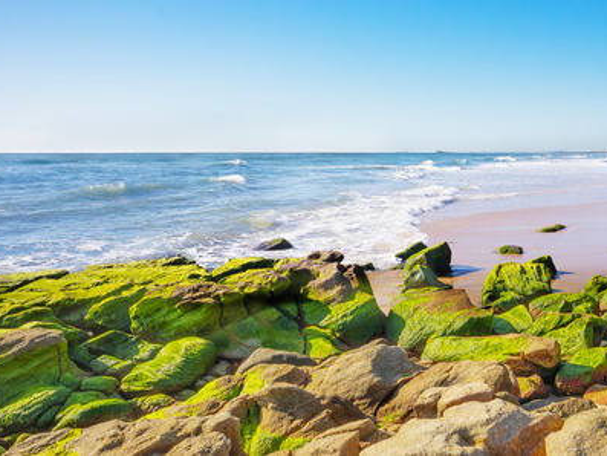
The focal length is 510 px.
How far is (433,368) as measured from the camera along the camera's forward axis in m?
4.15

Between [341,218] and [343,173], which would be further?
[343,173]

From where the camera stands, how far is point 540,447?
2.89 meters

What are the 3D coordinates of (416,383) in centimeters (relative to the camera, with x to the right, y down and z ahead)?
(90, 124, 399)

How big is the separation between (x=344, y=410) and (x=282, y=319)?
3014 millimetres

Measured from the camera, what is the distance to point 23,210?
21.6m

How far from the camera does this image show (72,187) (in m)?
32.8

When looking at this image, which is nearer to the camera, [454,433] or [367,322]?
[454,433]

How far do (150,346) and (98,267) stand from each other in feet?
13.3

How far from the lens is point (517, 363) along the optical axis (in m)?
4.18

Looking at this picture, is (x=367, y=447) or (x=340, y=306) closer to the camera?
(x=367, y=447)

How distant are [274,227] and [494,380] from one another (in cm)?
1253

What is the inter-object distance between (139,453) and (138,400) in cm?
181

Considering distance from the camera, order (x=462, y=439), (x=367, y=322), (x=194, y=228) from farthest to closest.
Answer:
1. (x=194, y=228)
2. (x=367, y=322)
3. (x=462, y=439)

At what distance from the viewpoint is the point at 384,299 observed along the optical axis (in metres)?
7.84

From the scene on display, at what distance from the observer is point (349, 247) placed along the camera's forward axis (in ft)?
39.0

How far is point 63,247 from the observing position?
14.0 metres

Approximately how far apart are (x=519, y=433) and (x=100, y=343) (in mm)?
4897

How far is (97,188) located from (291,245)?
65.0ft

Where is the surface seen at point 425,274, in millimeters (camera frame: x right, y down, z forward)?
(1870, 712, 7614)

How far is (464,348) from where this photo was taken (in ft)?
15.6

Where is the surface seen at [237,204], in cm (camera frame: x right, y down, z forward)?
(-258, -97, 2192)

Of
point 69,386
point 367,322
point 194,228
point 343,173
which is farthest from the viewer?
point 343,173
